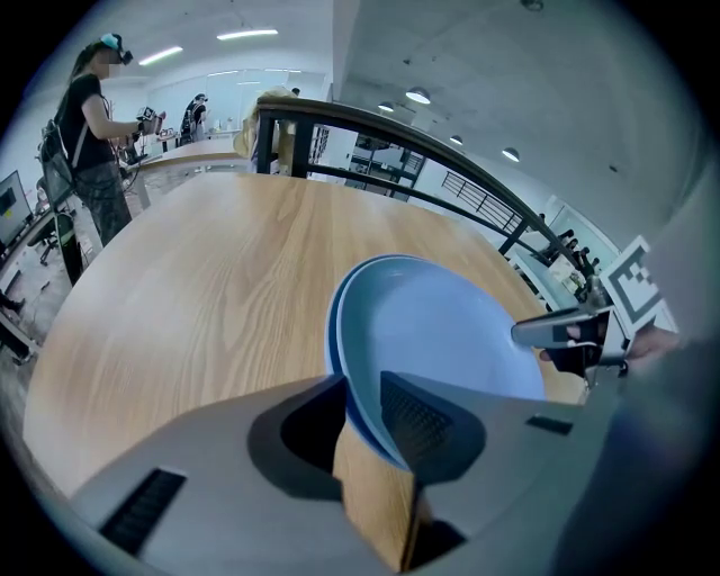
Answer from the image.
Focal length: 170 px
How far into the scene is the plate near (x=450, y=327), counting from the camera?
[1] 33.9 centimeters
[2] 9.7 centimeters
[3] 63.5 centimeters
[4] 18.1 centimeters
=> 4
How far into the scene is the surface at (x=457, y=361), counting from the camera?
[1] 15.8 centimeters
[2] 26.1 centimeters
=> 1
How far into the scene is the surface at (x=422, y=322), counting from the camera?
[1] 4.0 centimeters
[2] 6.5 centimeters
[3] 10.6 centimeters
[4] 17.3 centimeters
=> 4
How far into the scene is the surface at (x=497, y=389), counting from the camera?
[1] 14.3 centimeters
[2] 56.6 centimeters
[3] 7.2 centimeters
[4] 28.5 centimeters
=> 1
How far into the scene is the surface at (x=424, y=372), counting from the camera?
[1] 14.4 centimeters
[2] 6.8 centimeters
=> 1
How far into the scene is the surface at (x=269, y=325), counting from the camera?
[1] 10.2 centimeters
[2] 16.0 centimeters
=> 2
